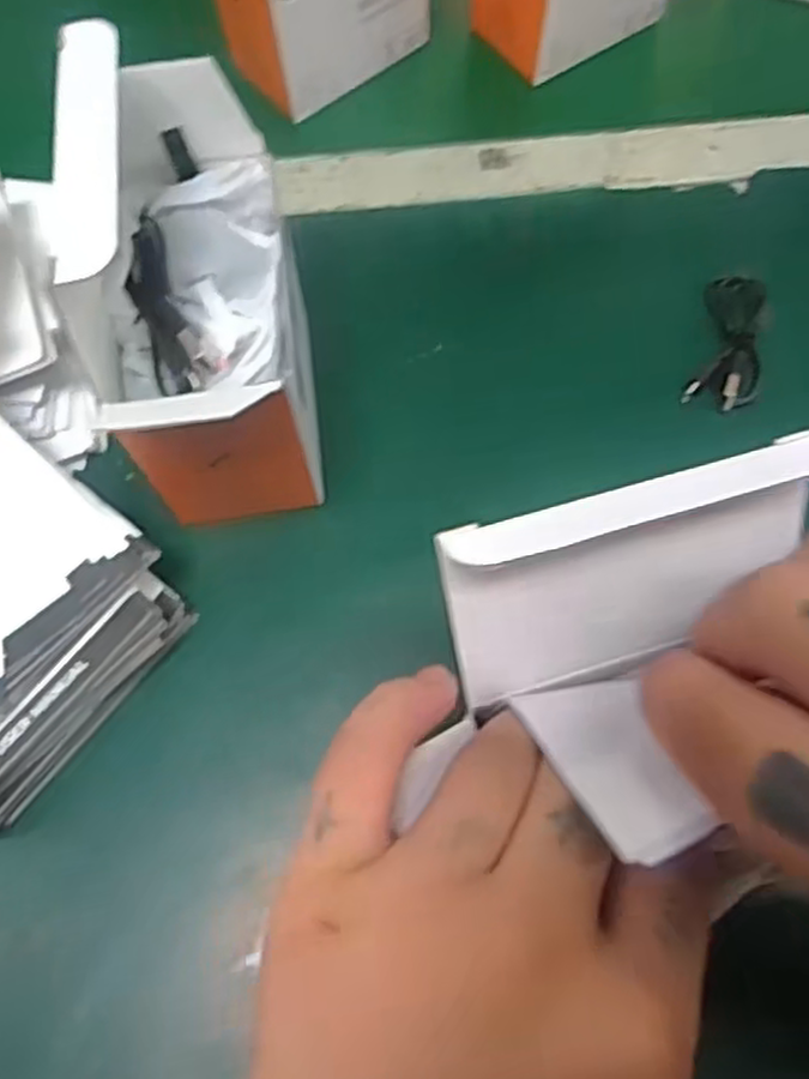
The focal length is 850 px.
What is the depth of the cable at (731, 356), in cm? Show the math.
Endpoints: (749, 276), (719, 412)
Actual size ≈ 6.6 cm
Apparent size = √((749 − 719)² + (412 − 276)²) = 139 px
Depth = focal length × actual size / apparent size = 850 × 6.6 / 139 = 40.4 cm
